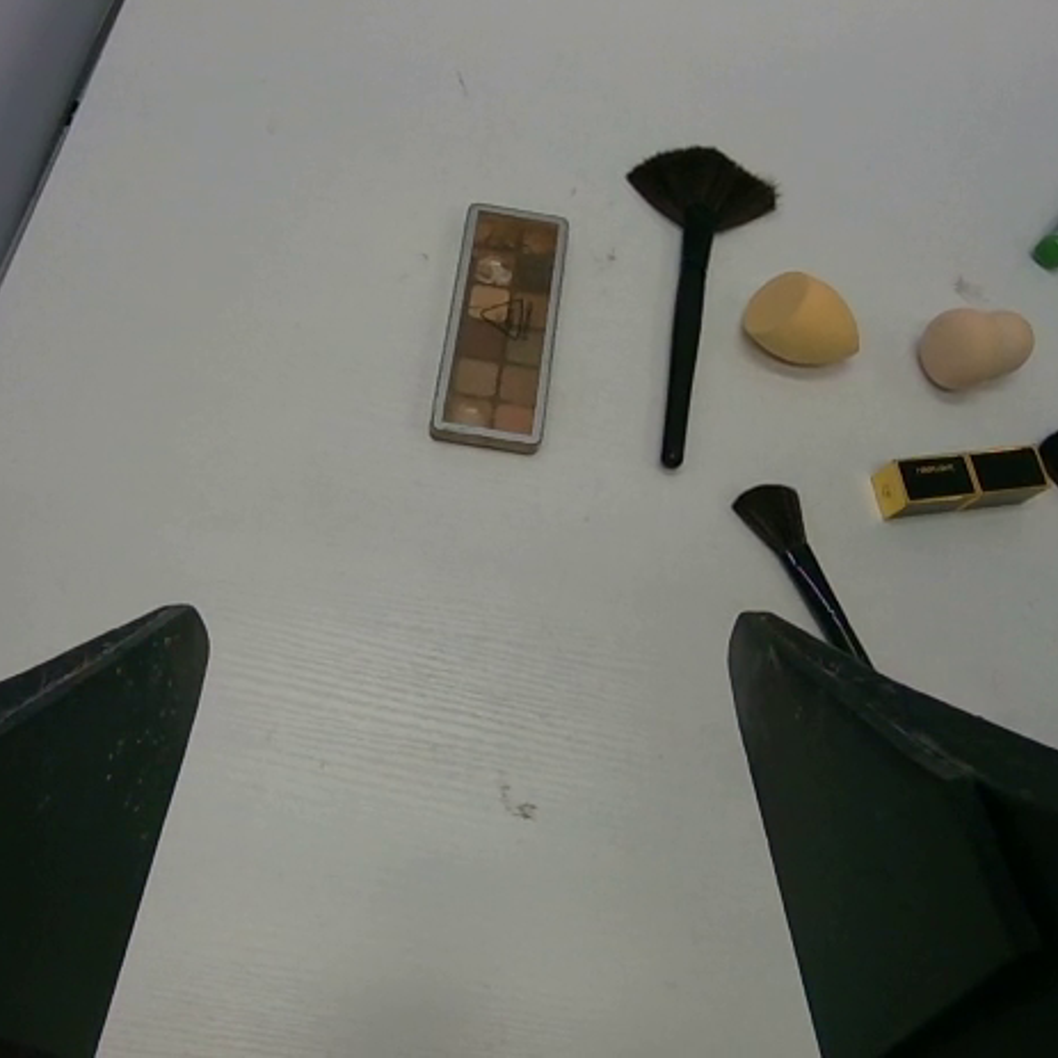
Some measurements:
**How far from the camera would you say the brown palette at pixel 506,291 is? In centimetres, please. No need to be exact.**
about 44 cm

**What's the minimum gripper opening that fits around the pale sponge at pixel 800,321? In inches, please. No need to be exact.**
about 2 in

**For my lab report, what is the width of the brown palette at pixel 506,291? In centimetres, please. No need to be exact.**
about 5 cm

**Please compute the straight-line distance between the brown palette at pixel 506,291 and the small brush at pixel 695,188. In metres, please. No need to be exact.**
about 0.12 m

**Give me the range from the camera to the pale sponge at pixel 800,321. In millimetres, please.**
about 414 mm

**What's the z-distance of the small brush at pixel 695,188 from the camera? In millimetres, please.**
about 465 mm

